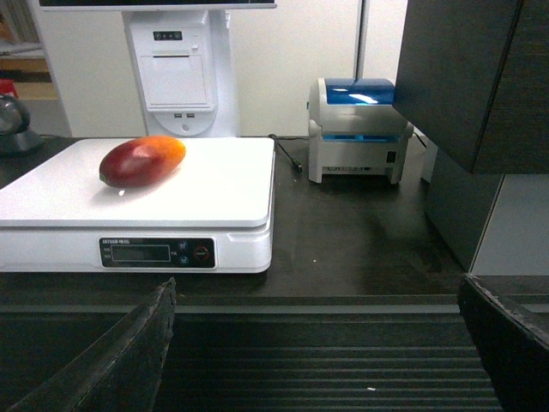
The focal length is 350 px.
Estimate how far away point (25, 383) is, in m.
0.457
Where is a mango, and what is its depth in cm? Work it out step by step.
Location: (142, 160)
Endpoints: (99, 168), (184, 156)
Span in the image = √((184 - 99)² + (168 - 156)²) = 86 px
Real span ≈ 10.9 cm
Distance from the camera = focal length · real span / span in the image = 350 · 10.9 / 86 = 44.4 cm
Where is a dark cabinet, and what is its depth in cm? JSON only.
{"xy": [463, 77], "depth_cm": 32.1}
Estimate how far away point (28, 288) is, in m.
0.407
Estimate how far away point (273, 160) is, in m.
0.554
